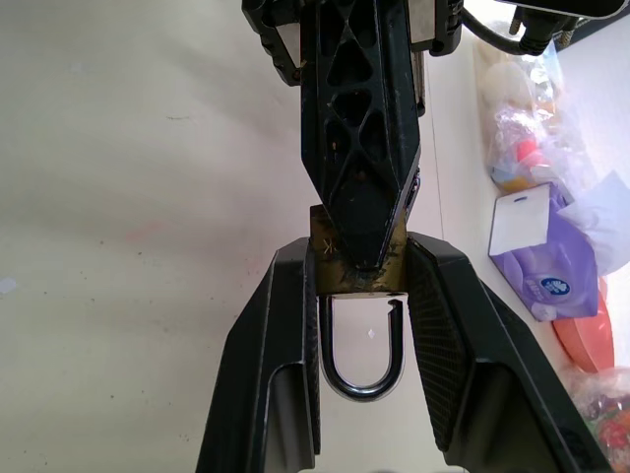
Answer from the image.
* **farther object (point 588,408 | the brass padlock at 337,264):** point 588,408
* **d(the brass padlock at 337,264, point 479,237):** 13.2 inches
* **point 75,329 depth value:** 5.1 inches
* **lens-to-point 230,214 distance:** 7.4 inches
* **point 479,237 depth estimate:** 15.1 inches
